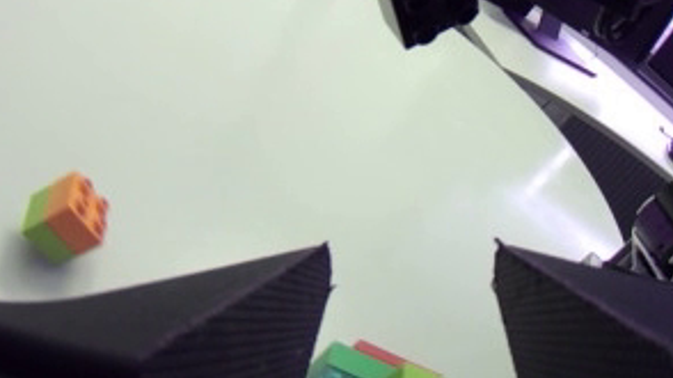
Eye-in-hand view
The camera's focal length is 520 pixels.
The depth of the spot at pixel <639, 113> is 59.1 in.
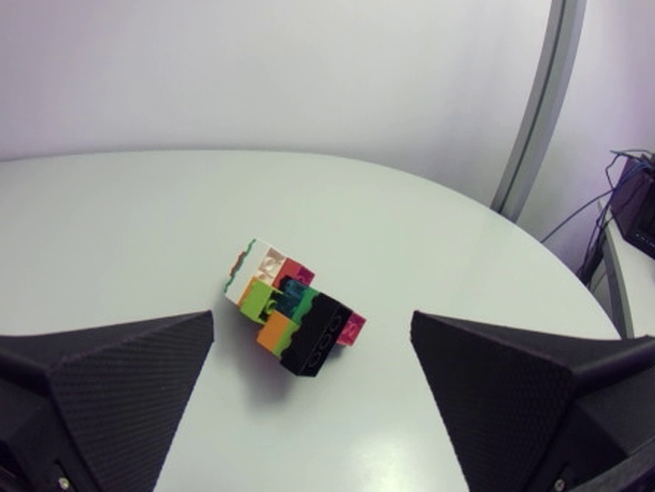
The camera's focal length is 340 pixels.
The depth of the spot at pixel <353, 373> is 12.3 in.
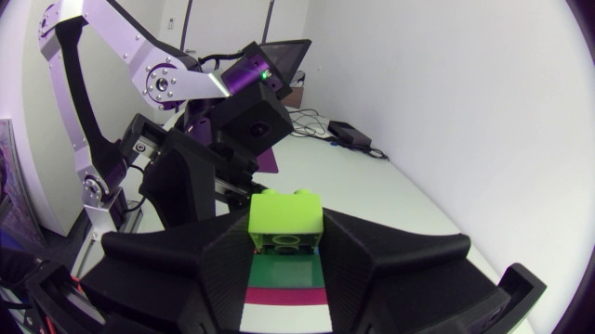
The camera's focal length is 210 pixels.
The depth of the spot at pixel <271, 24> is 83.6 in.
